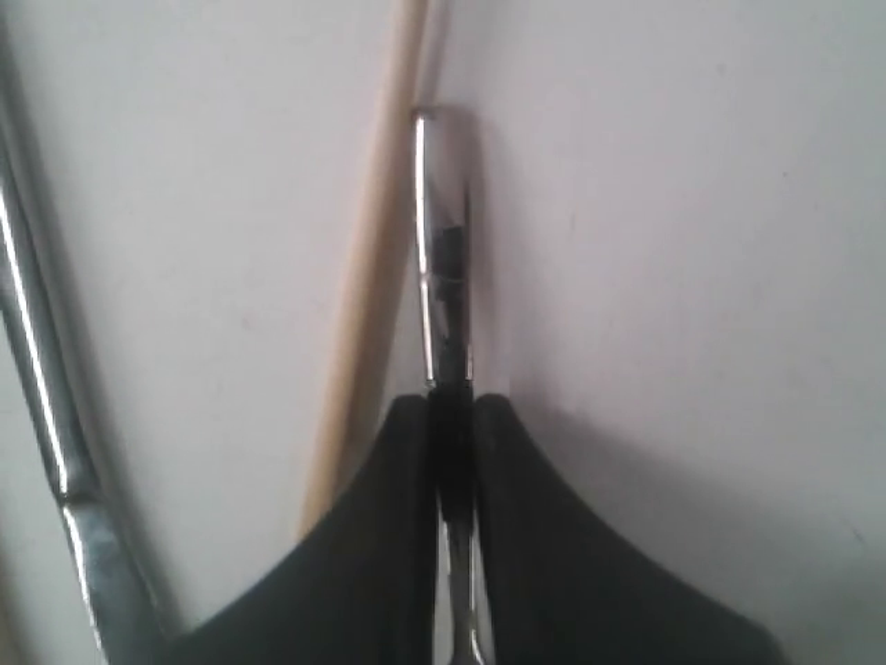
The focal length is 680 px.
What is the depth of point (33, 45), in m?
0.135
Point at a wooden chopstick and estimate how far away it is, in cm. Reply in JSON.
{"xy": [367, 276], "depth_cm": 13.1}
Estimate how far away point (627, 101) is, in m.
0.127
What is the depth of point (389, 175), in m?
0.130
